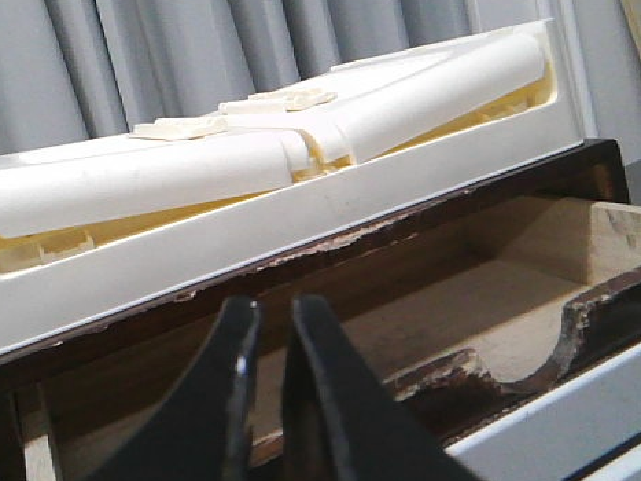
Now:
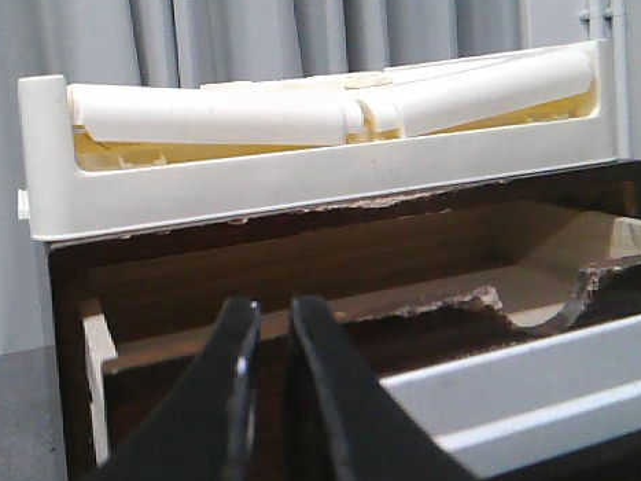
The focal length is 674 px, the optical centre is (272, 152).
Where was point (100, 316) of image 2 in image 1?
[43, 439]
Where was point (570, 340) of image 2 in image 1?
[567, 392]
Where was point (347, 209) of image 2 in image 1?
[305, 257]
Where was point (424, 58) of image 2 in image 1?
[373, 39]
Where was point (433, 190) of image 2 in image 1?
[395, 215]
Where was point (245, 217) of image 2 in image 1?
[192, 290]
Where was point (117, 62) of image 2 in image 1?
[53, 98]
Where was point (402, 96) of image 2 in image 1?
[347, 118]
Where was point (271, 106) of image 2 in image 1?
[203, 158]
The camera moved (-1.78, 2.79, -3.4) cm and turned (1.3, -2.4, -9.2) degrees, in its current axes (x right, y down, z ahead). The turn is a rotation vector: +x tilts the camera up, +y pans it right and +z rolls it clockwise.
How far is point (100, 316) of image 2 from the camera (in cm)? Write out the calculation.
Same point in image 1: (43, 439)
Lens distortion: small
Without the rotation = (43, 439) rotated by (-1.3, 2.4, 9.2) degrees = (28, 415)
Disparity in y = 415 - 316 = 99 px
Pixels from centre = 415 - 152 = 263 px
Depth = (focal length * move down - pixels from centre * move ahead) / disparity = (674 * 2.79 - 263 * (-3.4)) / 99 = (1880.46 - (-894.2)) / 99 = 2774.66 / 99 = 28.0 cm
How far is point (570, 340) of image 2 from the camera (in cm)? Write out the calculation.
Same point in image 1: (567, 392)
Lens distortion: small
Without the rotation = (567, 392) rotated by (-1.3, 2.4, 9.2) degrees = (559, 462)
Disparity in y = 462 - 340 = 122 px
Pixels from centre = 462 - 152 = 310 px
Depth = (focal length * move down - pixels from centre * move ahead) / disparity = (674 * 2.79 - 310 * (-3.4)) / 122 = (1880.46 - (-1054)) / 122 = 2934.46 / 122 = 24.1 cm
